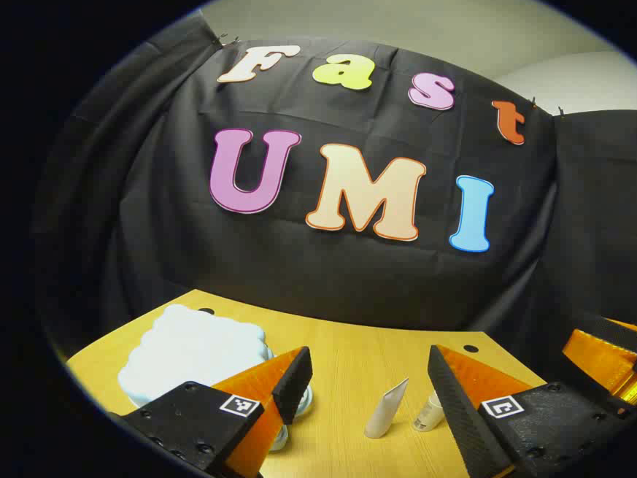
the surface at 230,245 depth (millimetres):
748
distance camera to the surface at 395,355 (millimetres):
558
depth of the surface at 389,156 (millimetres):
653
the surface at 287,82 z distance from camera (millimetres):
660
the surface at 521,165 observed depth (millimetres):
599
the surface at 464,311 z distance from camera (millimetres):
678
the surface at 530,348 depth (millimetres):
528
